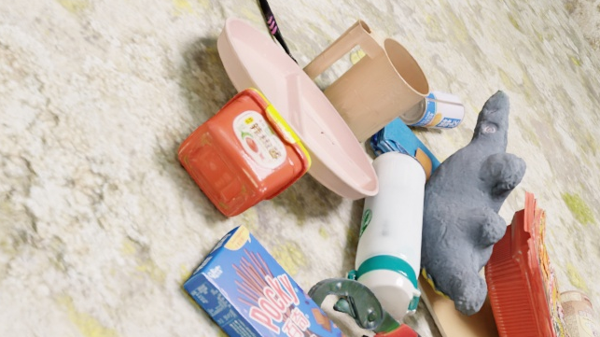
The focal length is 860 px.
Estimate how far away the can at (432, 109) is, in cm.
120.9
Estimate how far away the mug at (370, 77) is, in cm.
100.5
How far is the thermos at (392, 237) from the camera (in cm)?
89.5
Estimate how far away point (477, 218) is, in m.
0.934
